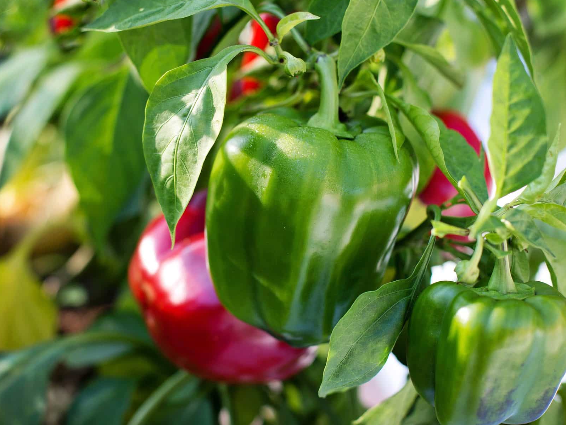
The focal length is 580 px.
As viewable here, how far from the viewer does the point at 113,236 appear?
2.52ft

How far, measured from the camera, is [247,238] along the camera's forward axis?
0.32m

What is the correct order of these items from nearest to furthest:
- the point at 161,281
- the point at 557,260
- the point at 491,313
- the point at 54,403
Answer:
the point at 491,313 → the point at 557,260 → the point at 161,281 → the point at 54,403

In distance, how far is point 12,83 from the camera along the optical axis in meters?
0.70

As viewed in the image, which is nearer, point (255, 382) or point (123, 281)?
point (255, 382)

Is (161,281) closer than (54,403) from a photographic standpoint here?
Yes

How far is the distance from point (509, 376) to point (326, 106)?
0.53 ft

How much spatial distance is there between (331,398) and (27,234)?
0.57 m

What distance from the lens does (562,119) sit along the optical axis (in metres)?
0.80

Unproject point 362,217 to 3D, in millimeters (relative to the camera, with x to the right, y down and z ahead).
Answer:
(40, 3, 290)

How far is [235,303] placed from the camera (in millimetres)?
353

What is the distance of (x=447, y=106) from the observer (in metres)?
0.67

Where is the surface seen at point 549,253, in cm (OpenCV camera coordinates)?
(12, 2, 26)

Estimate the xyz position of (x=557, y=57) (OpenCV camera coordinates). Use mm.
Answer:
(398, -224, 827)

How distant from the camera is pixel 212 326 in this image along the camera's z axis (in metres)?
0.43

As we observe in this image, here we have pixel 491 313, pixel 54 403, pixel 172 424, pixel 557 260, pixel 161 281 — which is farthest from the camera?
pixel 54 403

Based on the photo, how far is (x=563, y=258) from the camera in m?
0.35

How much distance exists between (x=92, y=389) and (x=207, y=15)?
0.50m

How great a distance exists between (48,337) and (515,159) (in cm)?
72

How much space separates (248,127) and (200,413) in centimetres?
44

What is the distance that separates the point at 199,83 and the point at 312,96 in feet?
0.41

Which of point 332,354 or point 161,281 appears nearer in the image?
point 332,354

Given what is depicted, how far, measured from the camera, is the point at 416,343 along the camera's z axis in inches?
11.2
